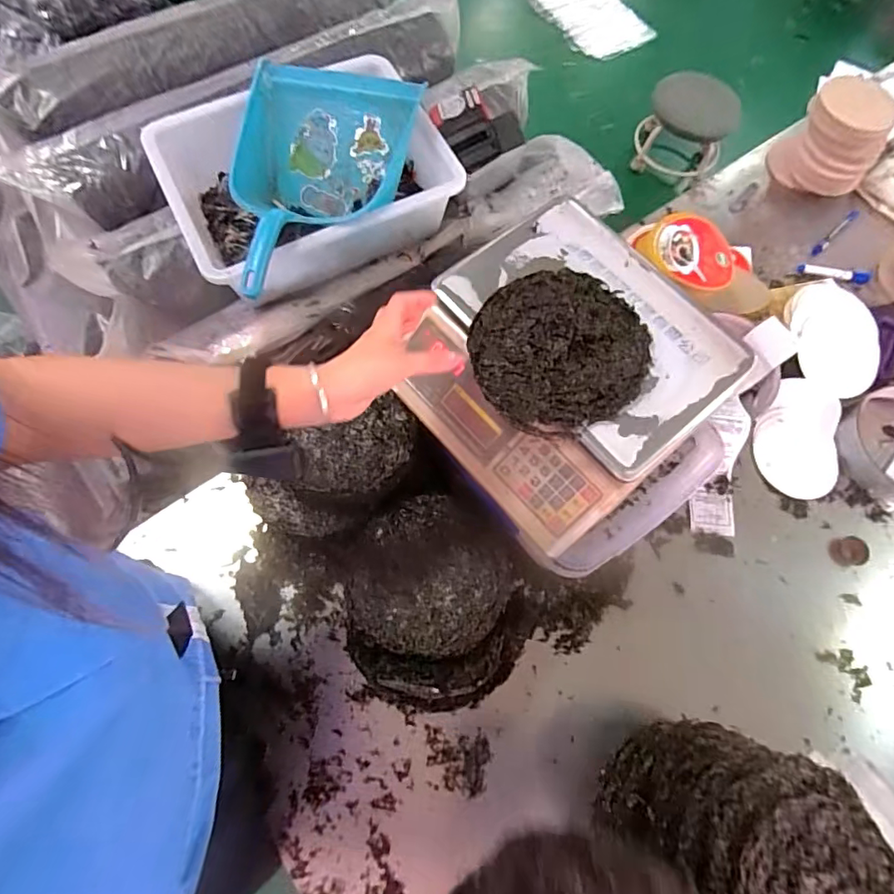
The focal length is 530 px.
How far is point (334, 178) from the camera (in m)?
0.640
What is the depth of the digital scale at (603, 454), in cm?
61.5
